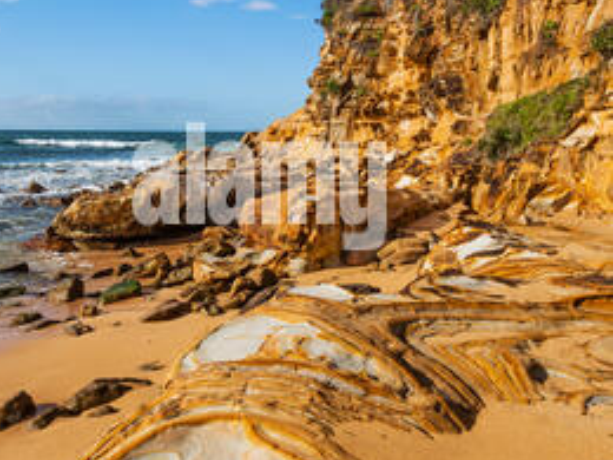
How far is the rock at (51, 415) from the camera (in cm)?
485.7
